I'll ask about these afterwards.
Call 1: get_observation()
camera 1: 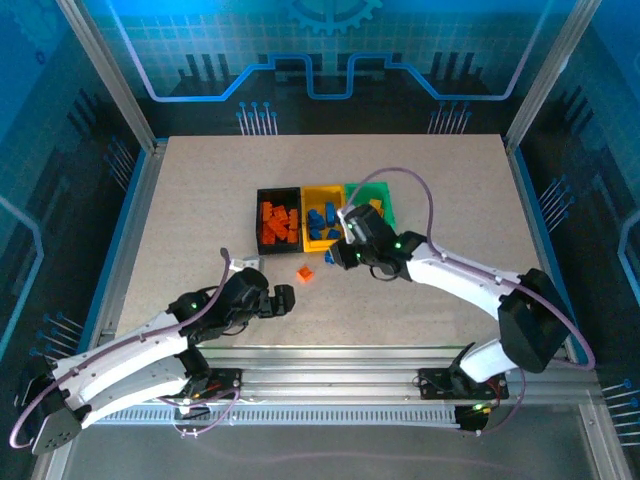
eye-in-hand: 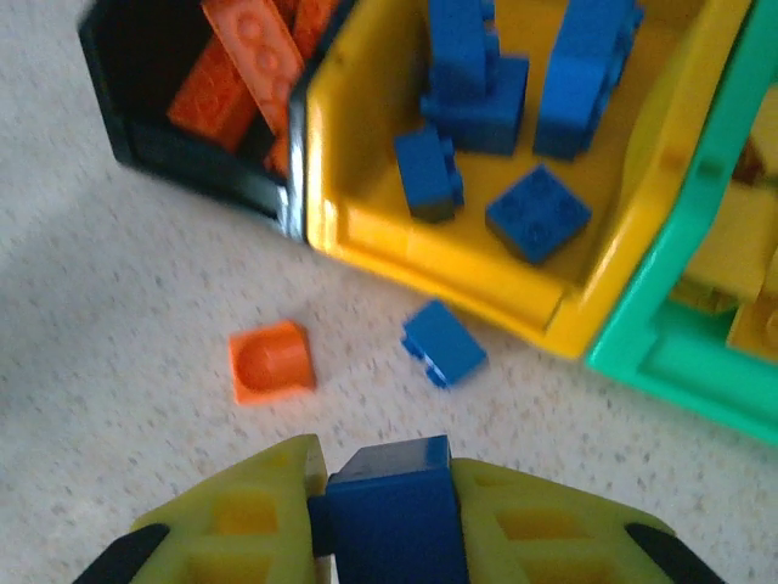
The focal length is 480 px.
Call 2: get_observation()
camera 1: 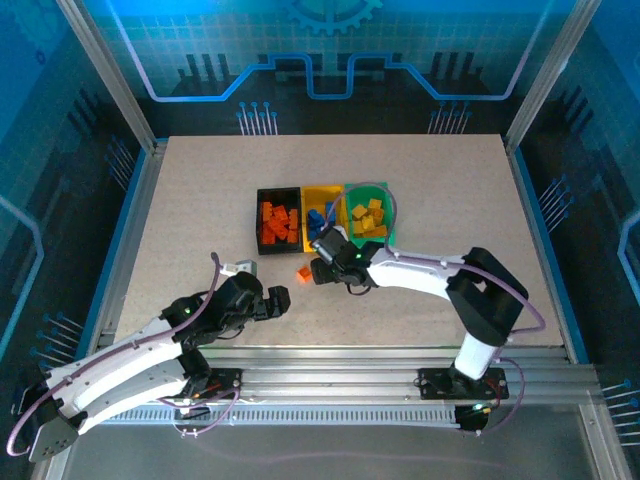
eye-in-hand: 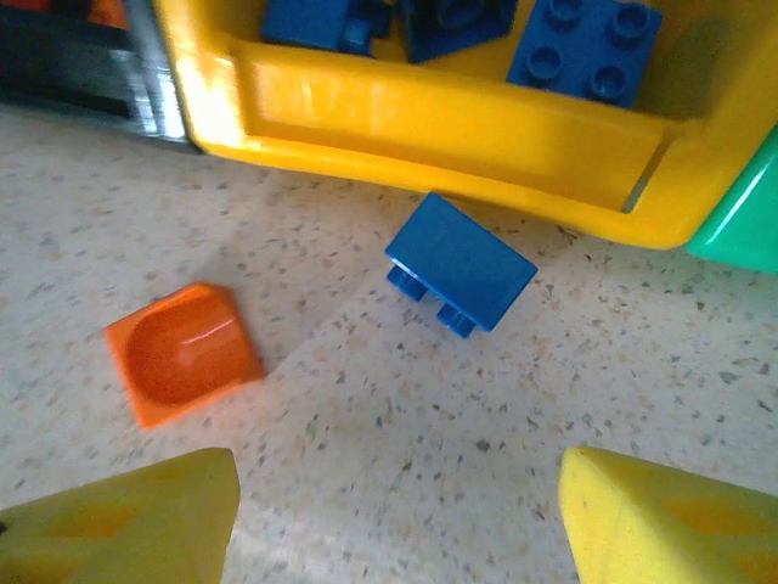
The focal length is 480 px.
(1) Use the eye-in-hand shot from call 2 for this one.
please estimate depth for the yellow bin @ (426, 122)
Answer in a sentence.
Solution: It's about 101 mm away.
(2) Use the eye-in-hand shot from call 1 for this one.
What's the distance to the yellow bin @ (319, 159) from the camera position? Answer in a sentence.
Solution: The yellow bin @ (319, 159) sits about 176 mm away.
